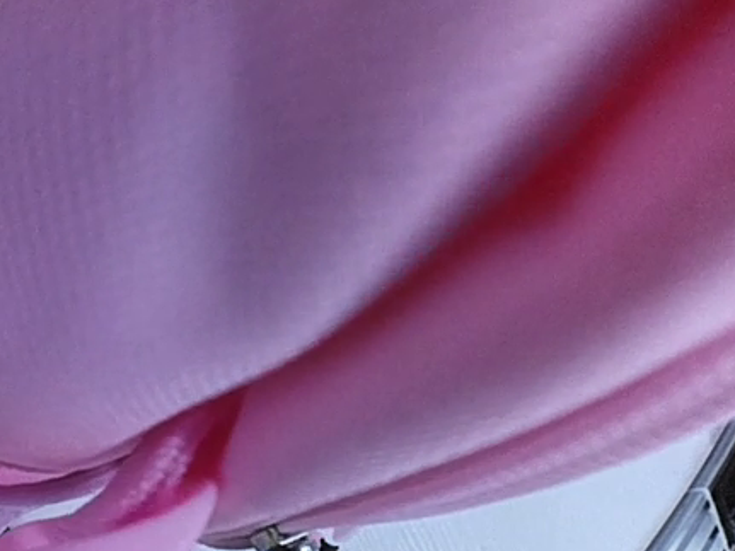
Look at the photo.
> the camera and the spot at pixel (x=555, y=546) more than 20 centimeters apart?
yep
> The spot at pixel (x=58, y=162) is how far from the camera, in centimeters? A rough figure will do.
6 centimeters, roughly.
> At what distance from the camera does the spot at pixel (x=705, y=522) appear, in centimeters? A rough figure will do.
It's about 44 centimeters away.
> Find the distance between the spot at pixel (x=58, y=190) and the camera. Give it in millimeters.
Roughly 58 millimeters.
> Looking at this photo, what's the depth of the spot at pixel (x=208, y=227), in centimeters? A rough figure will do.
The spot at pixel (x=208, y=227) sits about 6 centimeters away.
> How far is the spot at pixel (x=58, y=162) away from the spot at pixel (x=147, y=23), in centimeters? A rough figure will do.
2 centimeters or so.
